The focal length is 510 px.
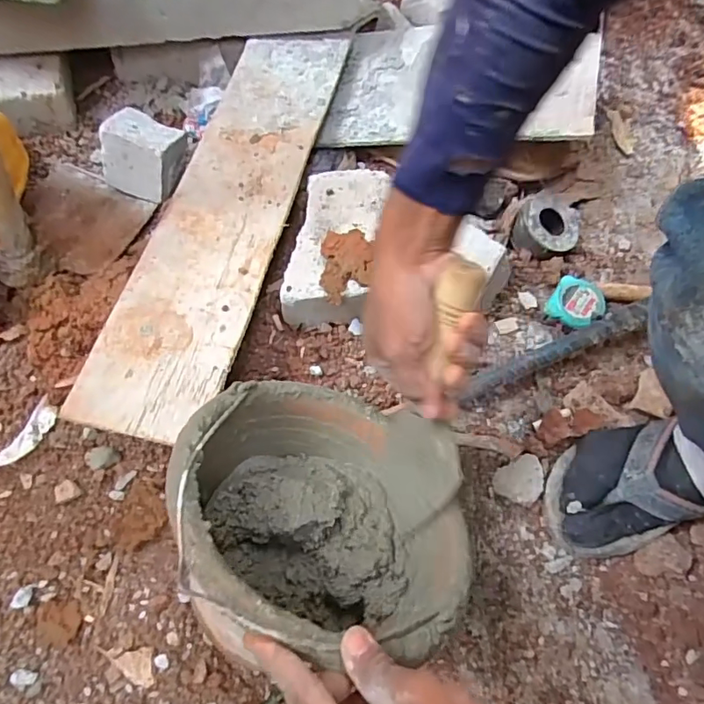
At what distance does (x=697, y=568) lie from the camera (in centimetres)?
50.2

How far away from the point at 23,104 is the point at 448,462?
0.76 meters

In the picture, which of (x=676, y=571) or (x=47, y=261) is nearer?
(x=676, y=571)

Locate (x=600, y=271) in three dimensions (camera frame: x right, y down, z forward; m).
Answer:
(0.328, -0.106, 0.675)

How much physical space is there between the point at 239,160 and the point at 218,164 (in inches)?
1.08

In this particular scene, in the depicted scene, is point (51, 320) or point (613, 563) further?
point (51, 320)

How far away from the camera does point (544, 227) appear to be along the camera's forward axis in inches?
25.84

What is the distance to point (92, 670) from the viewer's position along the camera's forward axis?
1.594ft

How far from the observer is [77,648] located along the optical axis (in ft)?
1.62

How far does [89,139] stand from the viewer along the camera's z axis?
2.564 feet

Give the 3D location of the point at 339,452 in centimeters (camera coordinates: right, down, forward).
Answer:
(-1.3, 10.3, 52.5)

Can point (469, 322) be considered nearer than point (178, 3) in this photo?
Yes

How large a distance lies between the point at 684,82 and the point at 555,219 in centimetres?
43.8

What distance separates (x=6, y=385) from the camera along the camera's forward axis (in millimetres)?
606

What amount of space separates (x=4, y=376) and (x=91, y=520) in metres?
0.21

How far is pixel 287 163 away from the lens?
662mm

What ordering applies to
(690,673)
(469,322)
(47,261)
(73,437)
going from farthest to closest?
(47,261), (73,437), (690,673), (469,322)

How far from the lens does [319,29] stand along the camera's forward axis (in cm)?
75.0

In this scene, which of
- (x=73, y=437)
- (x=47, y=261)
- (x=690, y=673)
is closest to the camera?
(x=690, y=673)

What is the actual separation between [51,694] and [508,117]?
618mm

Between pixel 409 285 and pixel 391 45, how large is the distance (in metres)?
0.59

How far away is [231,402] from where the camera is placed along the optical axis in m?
0.44

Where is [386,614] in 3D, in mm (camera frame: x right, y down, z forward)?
(29, 217, 425)
